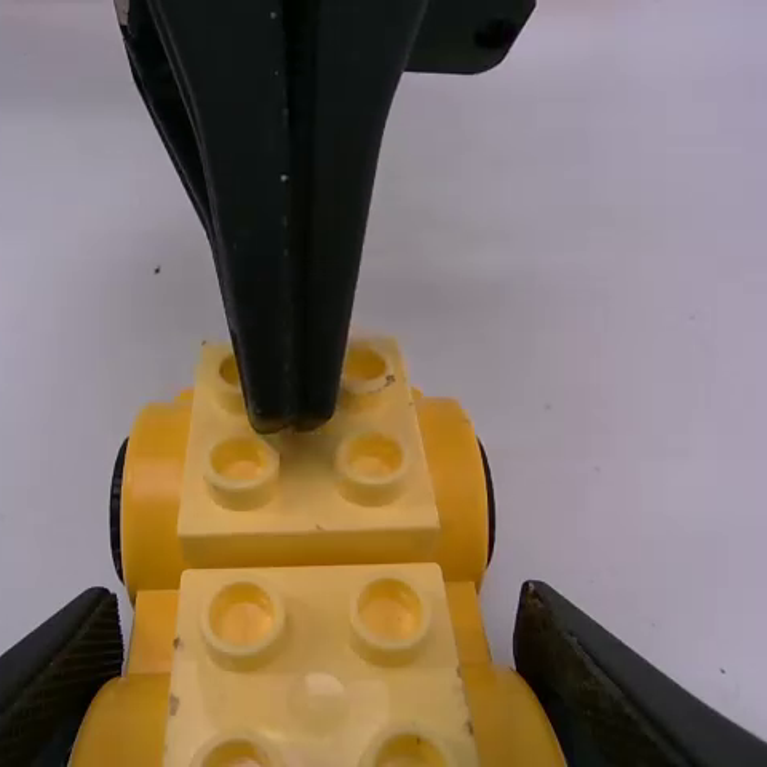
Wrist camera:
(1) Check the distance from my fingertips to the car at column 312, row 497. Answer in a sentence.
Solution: The straight-line distance between the gripper tips and the car at column 312, row 497 is 2.6 centimetres.
